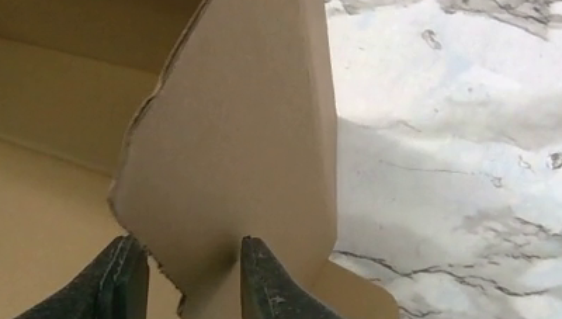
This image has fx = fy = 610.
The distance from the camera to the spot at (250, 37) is 131 mm.
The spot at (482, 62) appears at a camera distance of 287 mm.
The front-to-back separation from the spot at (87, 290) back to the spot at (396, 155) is 170 mm.
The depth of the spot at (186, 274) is 132 mm.
